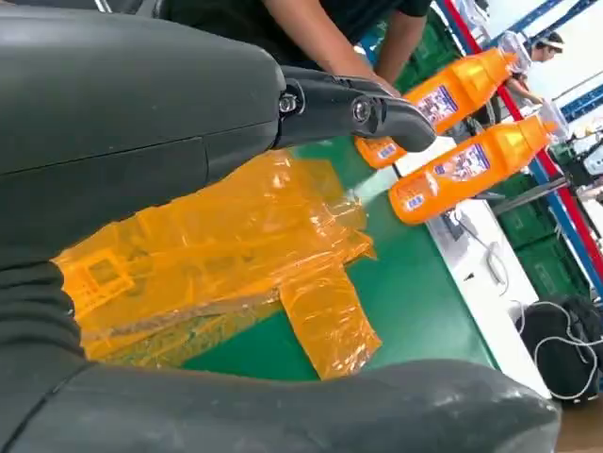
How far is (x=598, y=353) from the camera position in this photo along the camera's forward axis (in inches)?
32.61

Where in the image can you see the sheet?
(208, 256)

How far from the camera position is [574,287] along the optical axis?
2154 millimetres

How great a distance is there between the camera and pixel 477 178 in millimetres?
652

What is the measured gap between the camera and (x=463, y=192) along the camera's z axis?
67.2 centimetres

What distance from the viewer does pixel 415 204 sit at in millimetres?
713

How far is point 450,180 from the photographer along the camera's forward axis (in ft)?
2.21

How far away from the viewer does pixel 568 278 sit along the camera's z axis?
7.032 ft

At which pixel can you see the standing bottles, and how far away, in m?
(465,165), 0.656 m

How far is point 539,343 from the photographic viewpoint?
2.910 feet
